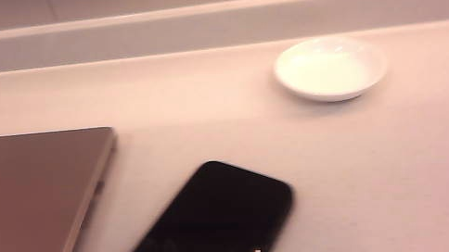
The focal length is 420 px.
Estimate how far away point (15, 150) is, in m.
0.380
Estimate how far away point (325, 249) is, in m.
0.273
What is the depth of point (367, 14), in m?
0.476
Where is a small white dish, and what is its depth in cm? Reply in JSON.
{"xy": [333, 68], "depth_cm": 42.8}
